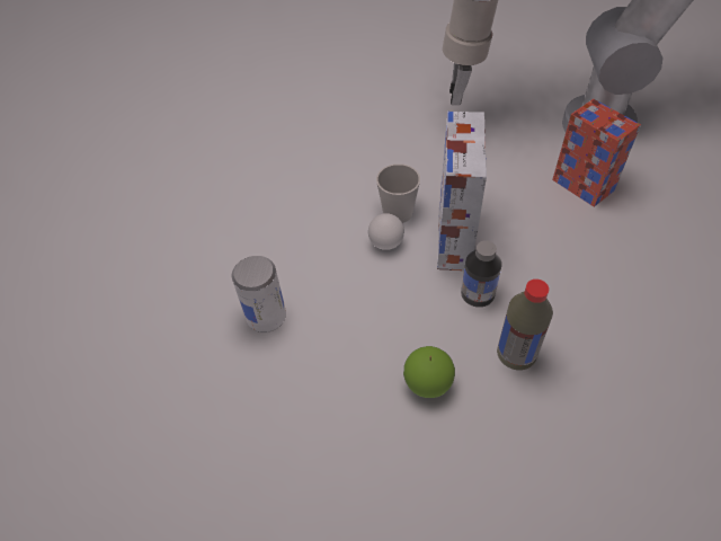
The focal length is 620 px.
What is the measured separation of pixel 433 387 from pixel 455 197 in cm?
27.8

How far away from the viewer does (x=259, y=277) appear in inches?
35.75

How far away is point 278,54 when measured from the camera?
1462mm

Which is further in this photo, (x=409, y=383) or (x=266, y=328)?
(x=266, y=328)

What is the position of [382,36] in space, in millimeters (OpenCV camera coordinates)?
(53, -563, 1490)

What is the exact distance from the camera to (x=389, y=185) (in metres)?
1.12

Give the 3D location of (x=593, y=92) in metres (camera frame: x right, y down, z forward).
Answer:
(0.441, -0.336, 1.173)

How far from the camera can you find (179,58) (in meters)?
1.47

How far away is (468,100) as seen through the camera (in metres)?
1.33

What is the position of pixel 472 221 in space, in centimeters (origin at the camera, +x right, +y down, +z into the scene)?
(17.2, -7.5, 95.2)

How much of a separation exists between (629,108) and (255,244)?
78.8cm

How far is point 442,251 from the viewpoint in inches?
40.06

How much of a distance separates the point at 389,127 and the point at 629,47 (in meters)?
0.47

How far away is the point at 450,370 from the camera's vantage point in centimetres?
87.6

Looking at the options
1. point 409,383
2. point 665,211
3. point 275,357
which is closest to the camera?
point 409,383

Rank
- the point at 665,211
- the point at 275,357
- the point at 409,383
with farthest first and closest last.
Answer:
the point at 665,211, the point at 275,357, the point at 409,383

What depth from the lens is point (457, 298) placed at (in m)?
1.02

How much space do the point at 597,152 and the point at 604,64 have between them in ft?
0.53

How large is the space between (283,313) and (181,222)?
30.6 cm

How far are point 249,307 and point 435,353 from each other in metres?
0.29

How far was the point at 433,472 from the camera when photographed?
0.85 m

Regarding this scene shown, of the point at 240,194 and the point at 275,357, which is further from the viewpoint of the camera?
the point at 240,194
